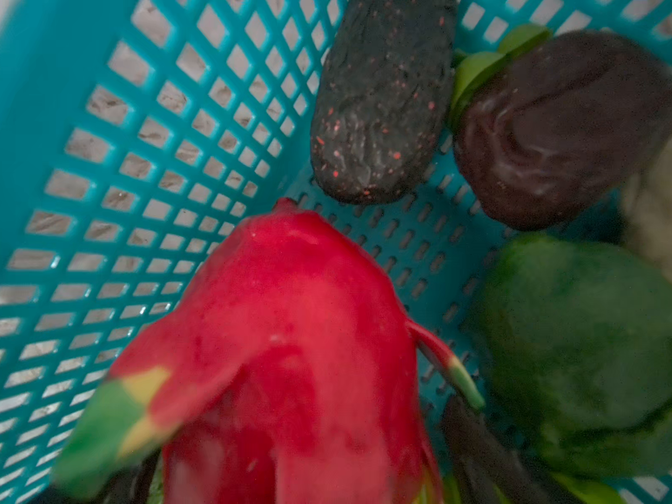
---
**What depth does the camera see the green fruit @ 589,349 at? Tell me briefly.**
Estimated at 8.0 centimetres.

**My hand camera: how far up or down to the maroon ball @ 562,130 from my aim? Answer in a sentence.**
Move 7.9 centimetres up.

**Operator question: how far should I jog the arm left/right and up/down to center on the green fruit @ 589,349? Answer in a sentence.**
Slide 8.2 centimetres to the right and 2.8 centimetres up.

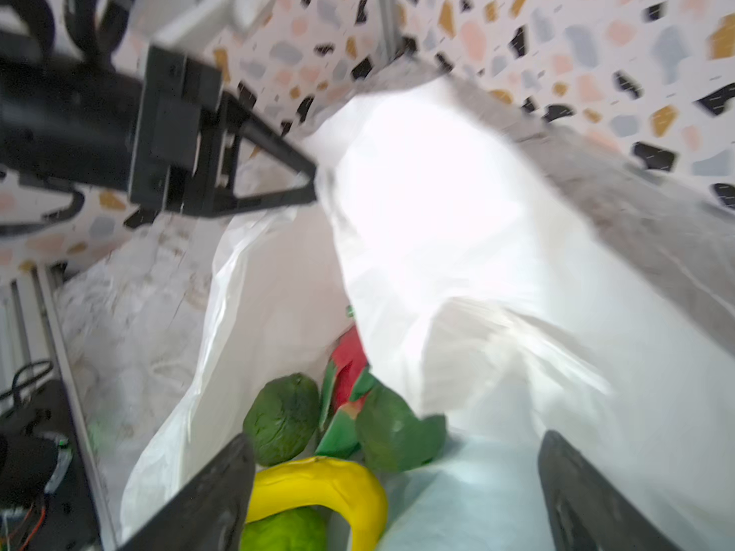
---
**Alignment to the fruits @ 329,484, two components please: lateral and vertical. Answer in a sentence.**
4.7 centimetres to the left and 16.4 centimetres down should do it.

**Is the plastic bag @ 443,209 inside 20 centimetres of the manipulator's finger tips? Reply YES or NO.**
YES

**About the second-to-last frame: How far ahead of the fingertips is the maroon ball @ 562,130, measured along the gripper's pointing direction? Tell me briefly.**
3.0 centimetres ahead.

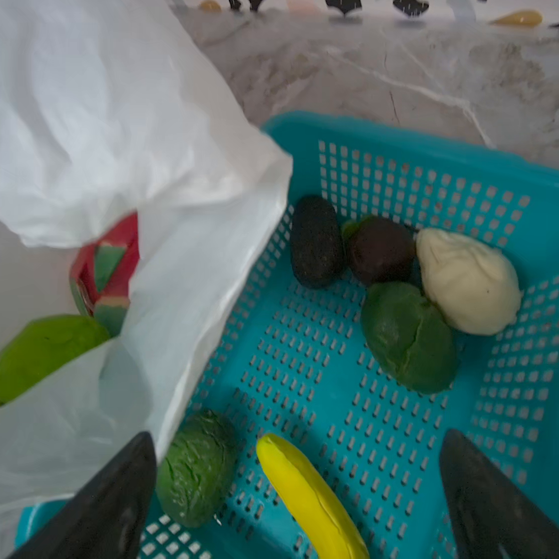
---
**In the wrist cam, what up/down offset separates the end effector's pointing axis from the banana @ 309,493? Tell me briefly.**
About 15.9 centimetres down.

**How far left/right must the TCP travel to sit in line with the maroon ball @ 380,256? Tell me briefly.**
7.0 centimetres to the right, more or less.

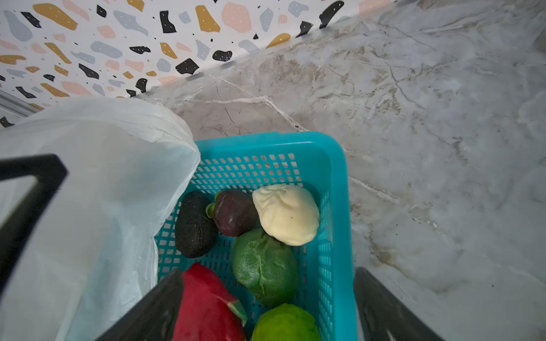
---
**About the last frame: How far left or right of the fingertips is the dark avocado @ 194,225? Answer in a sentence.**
My estimate is 9.5 centimetres to the left.

